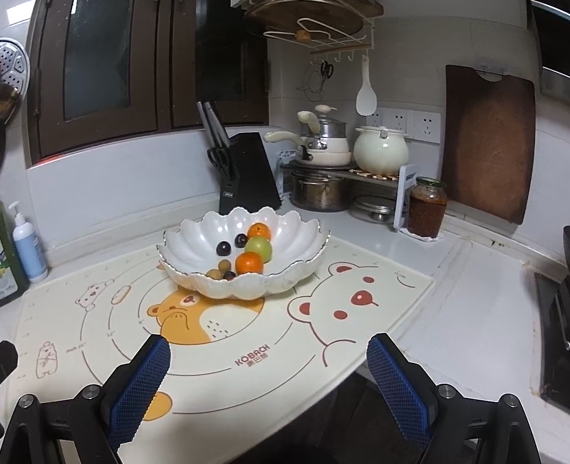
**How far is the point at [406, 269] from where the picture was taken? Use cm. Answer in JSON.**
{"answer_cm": 46.6}

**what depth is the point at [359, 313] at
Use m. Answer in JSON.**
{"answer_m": 0.349}

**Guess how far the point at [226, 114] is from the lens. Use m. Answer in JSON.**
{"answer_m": 0.780}

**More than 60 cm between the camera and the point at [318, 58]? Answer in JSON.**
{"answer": true}

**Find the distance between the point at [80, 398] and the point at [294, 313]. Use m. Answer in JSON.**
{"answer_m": 0.313}

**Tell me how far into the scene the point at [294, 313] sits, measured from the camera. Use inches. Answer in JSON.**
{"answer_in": 13.7}

